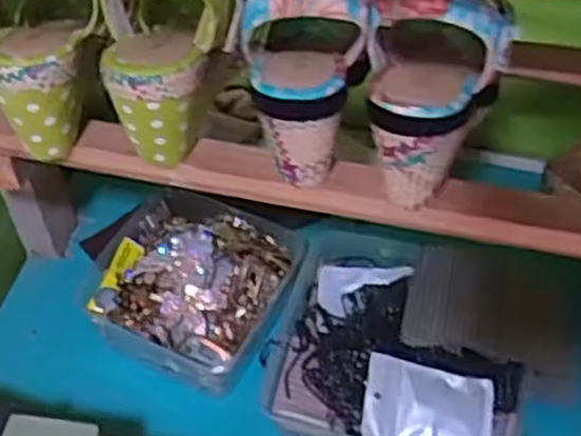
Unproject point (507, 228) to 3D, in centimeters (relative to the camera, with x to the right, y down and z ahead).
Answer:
(13.8, 0.6, 54.3)

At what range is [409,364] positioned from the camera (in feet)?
2.188

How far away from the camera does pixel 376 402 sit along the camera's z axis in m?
0.649

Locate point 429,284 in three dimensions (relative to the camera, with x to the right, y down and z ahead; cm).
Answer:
(11.9, 5.7, 72.9)

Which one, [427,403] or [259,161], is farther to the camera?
[427,403]

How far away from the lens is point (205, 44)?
1.748ft

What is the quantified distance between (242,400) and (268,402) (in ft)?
0.217

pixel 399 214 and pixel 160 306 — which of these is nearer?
pixel 399 214

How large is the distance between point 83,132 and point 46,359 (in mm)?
272

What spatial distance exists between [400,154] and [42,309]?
451 mm

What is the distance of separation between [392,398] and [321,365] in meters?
0.069

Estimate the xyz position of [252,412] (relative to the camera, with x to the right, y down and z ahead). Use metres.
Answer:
(-0.033, 0.165, 0.719)

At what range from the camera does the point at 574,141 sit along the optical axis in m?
0.912

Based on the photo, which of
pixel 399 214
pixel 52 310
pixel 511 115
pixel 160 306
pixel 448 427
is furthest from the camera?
pixel 511 115

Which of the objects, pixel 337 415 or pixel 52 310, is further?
pixel 52 310

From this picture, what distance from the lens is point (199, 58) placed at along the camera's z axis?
0.522 meters

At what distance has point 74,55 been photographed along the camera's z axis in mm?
527

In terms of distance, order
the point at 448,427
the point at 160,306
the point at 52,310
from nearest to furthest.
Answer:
the point at 448,427, the point at 160,306, the point at 52,310

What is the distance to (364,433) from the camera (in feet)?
2.118

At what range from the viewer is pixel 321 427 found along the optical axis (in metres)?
0.672

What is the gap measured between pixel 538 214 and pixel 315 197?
0.142m

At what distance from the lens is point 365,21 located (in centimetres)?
49.0

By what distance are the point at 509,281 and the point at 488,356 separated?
0.097 meters
